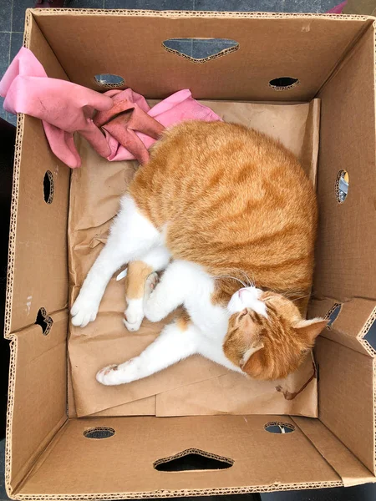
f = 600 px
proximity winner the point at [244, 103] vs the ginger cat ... the ginger cat
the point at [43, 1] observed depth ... 100.7 cm
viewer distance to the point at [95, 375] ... 90.4 cm
